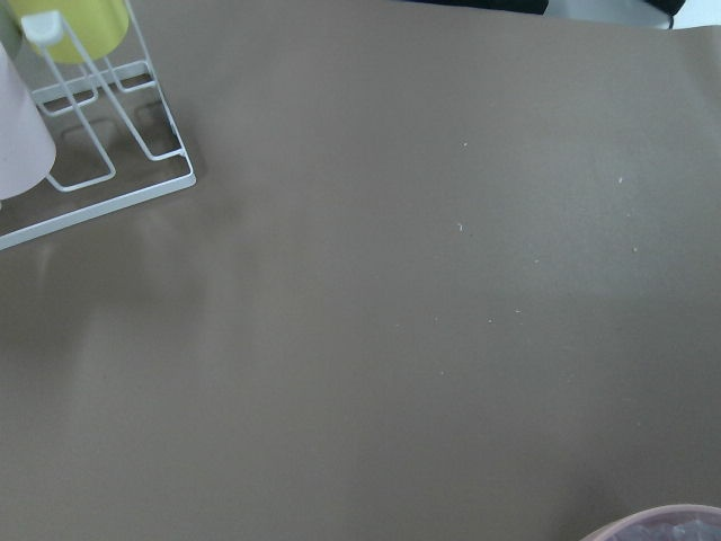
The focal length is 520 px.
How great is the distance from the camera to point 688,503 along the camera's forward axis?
0.373 meters

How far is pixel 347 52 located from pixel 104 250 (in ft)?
0.958

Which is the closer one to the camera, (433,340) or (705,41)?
(433,340)

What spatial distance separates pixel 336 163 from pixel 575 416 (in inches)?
11.04

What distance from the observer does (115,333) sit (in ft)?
1.253

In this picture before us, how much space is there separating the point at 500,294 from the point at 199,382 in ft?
0.792

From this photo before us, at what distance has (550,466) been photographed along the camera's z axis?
0.374 m

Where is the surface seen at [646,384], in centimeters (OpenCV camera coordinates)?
(22.1, 8.6, 40.6)

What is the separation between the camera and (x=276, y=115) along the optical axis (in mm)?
474

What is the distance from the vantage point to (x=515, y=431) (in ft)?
1.254

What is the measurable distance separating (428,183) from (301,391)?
8.30 inches

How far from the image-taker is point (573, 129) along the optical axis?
502mm

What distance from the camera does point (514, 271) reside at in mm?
434

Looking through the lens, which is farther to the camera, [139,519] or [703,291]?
[703,291]

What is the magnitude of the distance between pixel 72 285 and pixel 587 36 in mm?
549

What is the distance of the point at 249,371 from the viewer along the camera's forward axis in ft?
1.248

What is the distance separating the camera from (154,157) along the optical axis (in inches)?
16.92

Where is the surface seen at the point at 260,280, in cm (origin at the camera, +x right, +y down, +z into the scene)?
(-7.8, 0.5, 40.9)

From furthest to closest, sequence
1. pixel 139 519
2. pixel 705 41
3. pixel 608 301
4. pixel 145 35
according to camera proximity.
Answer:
pixel 705 41 > pixel 145 35 > pixel 608 301 > pixel 139 519

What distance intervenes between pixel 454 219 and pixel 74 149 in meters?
0.325

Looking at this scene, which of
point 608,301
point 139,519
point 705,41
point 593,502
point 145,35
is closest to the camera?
point 139,519

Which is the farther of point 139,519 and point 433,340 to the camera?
point 433,340

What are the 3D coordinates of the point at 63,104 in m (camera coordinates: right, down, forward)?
(-0.258, -0.147, 0.454)
